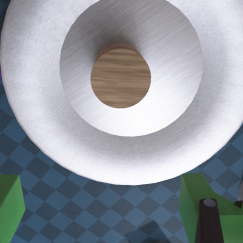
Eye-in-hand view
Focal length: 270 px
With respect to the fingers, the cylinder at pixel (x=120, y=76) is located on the right.
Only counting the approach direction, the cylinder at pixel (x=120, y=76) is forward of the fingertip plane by 4.7 in.
